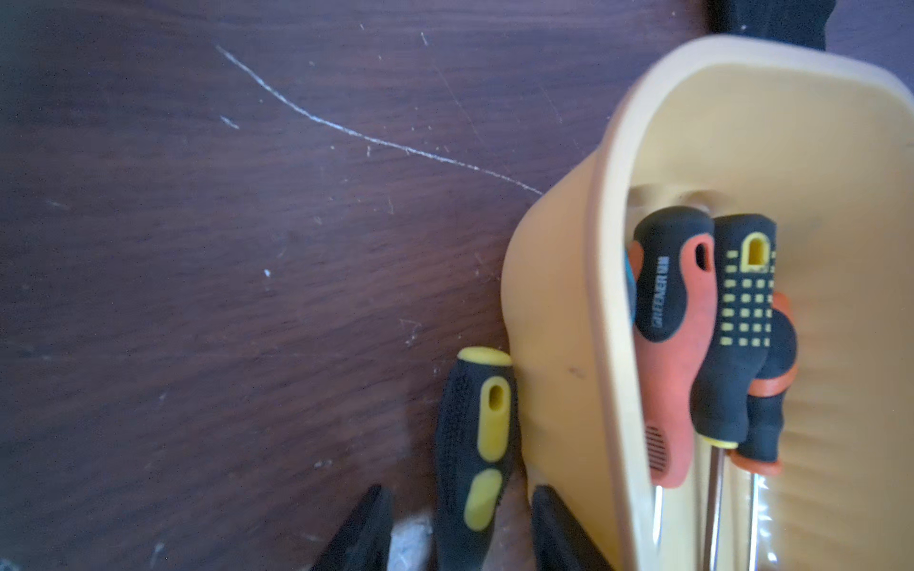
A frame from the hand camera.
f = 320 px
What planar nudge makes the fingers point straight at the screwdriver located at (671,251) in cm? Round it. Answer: right by 8 centimeters, up by 5 centimeters
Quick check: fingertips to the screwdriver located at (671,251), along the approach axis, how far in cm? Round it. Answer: 5 centimeters
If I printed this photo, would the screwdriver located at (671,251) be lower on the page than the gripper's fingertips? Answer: no
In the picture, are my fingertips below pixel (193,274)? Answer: yes
